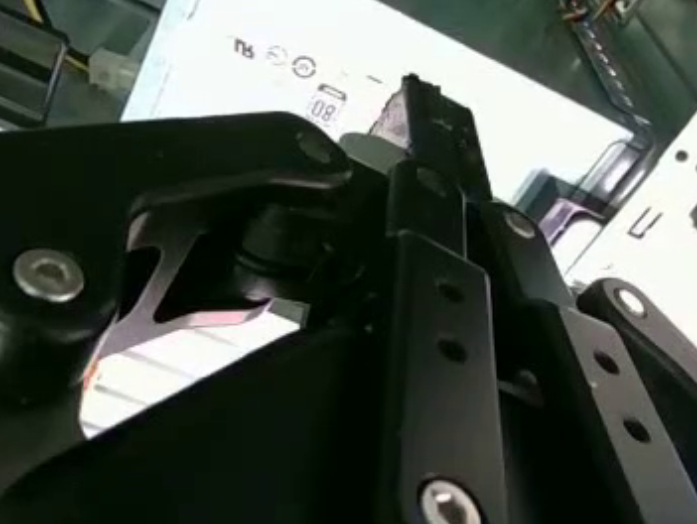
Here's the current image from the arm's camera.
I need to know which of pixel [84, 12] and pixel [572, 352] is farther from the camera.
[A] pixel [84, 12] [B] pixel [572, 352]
A
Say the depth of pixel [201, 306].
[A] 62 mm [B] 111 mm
B
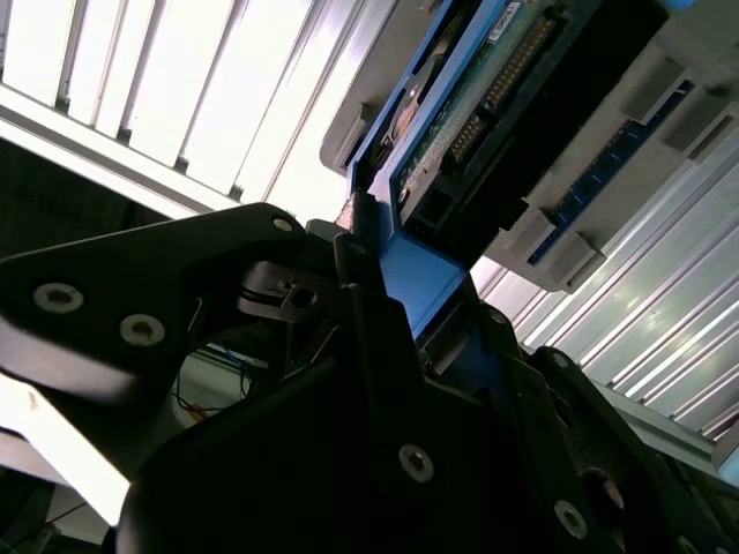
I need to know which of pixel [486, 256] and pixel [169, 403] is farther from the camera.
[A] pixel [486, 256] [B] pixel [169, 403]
A
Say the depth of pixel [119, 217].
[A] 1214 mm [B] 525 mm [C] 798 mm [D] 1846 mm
A
